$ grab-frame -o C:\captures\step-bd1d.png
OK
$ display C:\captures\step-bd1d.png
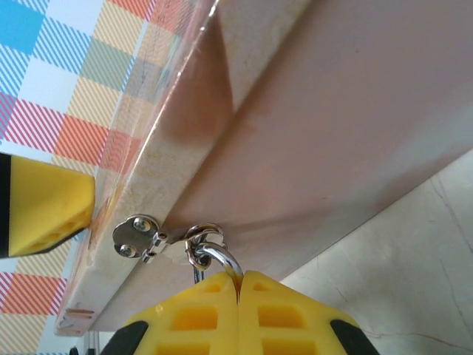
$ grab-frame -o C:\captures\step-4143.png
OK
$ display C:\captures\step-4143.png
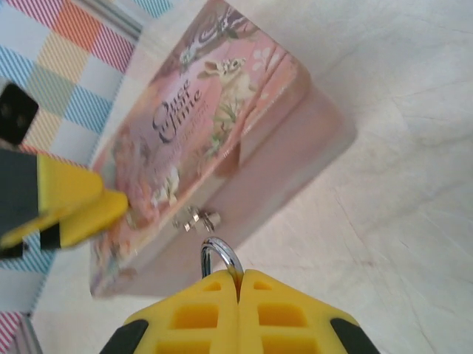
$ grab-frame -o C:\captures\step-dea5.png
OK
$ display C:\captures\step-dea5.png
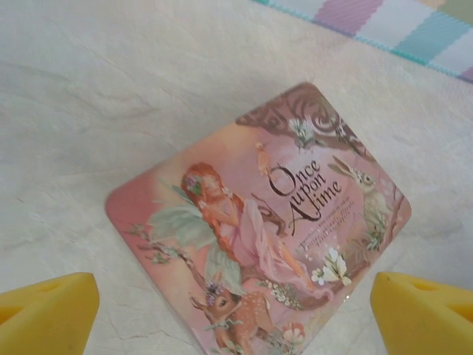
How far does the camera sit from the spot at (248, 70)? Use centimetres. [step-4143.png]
19.1
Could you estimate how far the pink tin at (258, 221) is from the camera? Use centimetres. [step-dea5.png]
23.6
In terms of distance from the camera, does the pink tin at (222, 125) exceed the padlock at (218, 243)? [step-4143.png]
Yes
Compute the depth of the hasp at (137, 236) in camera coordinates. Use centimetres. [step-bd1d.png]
9.1
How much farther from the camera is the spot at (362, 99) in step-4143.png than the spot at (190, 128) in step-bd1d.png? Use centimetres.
15.7
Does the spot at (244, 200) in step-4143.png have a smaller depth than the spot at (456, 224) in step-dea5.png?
Yes
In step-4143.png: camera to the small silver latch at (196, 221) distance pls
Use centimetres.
21.0
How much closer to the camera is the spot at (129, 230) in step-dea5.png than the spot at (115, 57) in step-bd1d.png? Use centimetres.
43.8
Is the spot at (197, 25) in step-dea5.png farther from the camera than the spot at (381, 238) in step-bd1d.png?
Yes
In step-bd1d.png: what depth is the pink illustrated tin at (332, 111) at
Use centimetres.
7.0
